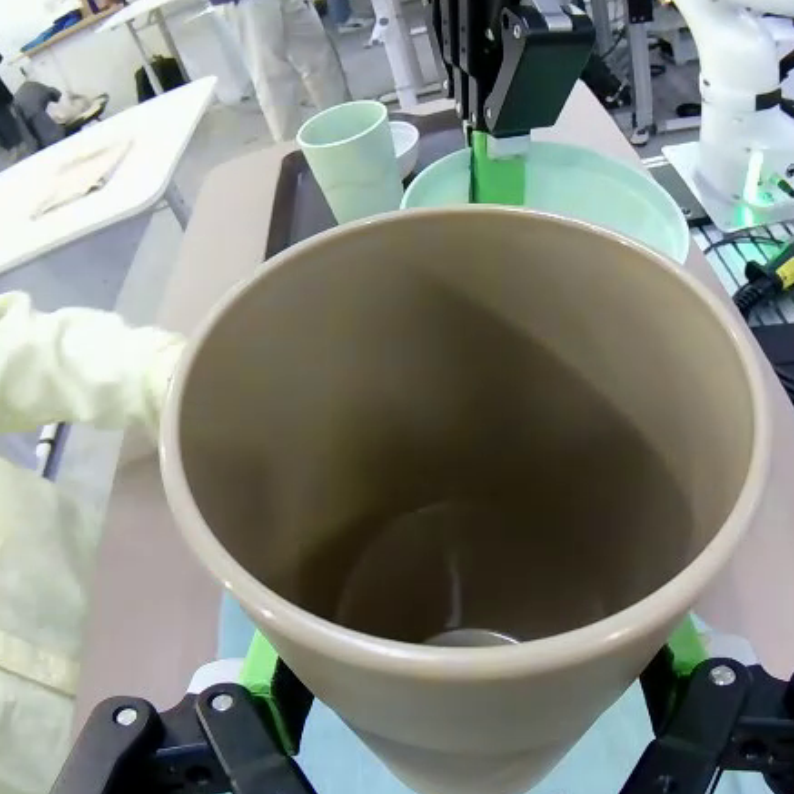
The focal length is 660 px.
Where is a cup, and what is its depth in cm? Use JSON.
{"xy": [347, 148], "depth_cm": 55.5}
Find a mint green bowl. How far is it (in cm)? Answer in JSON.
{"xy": [578, 184], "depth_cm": 71.4}
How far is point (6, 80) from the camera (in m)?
3.811
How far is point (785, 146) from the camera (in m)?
0.786
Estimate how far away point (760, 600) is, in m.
0.379
